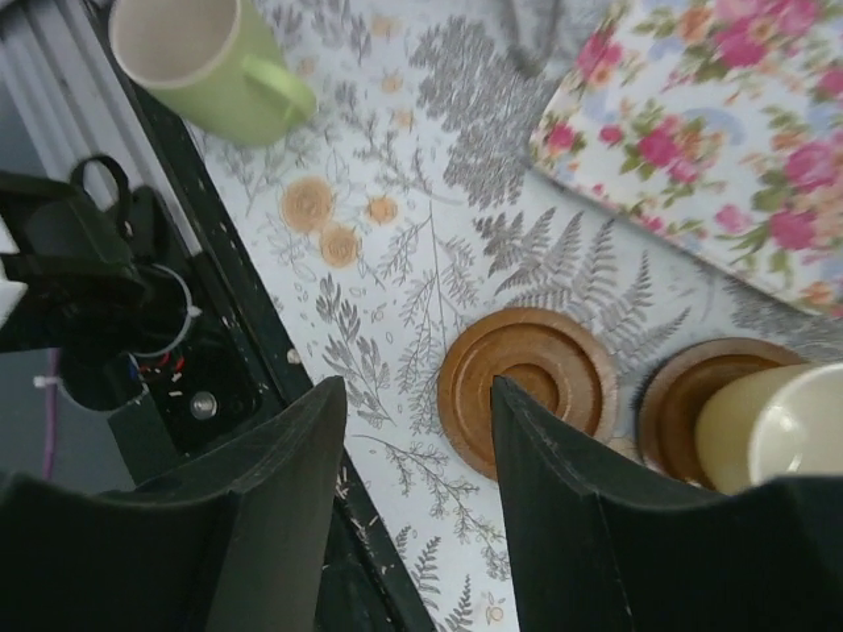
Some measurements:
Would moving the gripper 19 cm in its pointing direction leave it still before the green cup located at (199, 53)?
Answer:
Yes.
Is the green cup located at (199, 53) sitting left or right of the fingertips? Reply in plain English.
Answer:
Left, that's it.
